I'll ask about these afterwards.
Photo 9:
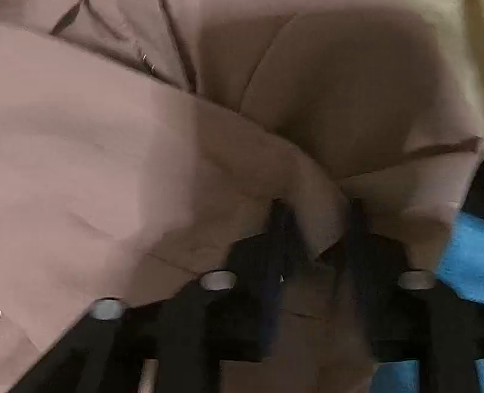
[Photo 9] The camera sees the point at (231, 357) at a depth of 74 mm.
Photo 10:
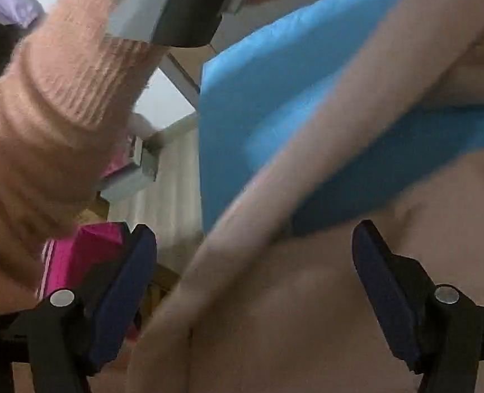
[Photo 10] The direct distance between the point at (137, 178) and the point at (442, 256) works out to 1795 mm.
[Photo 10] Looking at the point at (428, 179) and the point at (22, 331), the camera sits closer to the point at (22, 331).
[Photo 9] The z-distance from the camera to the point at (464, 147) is 89 mm.
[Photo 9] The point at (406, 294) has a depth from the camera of 71 mm.
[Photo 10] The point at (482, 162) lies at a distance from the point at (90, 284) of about 182 mm.
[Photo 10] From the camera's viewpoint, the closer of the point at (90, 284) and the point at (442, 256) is the point at (90, 284).
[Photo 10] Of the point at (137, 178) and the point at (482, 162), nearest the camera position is the point at (482, 162).
